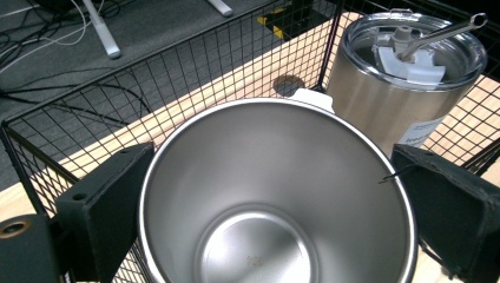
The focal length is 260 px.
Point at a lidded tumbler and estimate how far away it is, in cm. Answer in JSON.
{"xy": [407, 83], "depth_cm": 14.4}
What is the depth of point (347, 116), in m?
0.18
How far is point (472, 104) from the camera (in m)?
0.36
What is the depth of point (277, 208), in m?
0.11
